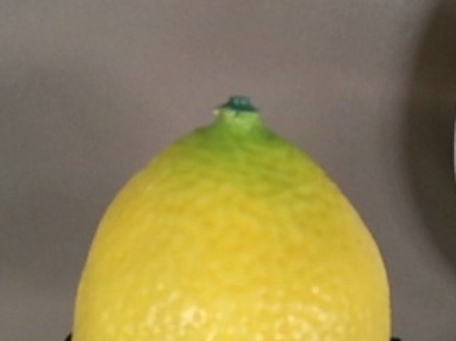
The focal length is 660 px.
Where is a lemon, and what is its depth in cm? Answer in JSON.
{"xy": [231, 331], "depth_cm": 10.7}
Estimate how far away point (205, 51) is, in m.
0.244
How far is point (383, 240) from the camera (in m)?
0.274
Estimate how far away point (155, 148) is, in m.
0.251
